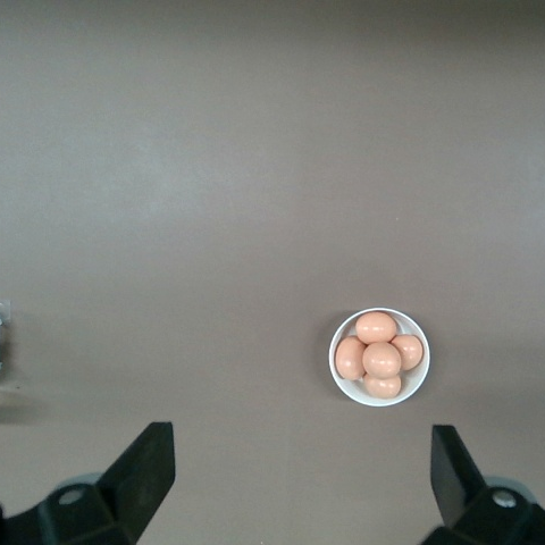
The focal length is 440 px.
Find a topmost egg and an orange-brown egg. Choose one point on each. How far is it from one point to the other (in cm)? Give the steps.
Topmost egg: at (374, 326), depth ≈ 51.4 cm
Orange-brown egg: at (409, 345), depth ≈ 51.8 cm
Difference in the image plane ≈ 4.8 cm
Depth difference = 51.8 - 51.4 = 0.4 cm
Straight-line distance = √(difference in the image plane² + depth difference²) = √(4.8² + 0.4²) = 4.8 cm
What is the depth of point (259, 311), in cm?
56.6
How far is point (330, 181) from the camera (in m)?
0.551
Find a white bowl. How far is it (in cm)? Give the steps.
Position in the image: (412, 379)
Edges: (329, 357), (429, 357)
Span in the image = 429 - 329 = 100 px
Actual span ≈ 12.0 cm
Distance from the camera = focal length · actual span / span in the image = 440 · 12.0 / 100 = 52.8 cm
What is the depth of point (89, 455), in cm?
58.7
